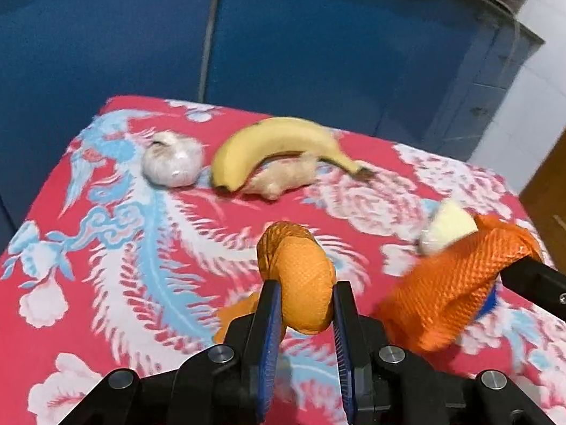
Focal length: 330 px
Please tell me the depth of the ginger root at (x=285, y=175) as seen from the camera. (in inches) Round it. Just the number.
12
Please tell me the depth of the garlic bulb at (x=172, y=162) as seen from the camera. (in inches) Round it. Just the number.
10
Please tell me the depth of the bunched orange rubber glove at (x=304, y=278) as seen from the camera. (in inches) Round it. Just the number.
5
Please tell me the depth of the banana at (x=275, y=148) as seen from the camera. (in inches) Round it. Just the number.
13
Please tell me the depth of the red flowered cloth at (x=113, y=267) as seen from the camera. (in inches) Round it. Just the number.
8
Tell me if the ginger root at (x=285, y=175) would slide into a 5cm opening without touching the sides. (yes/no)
yes
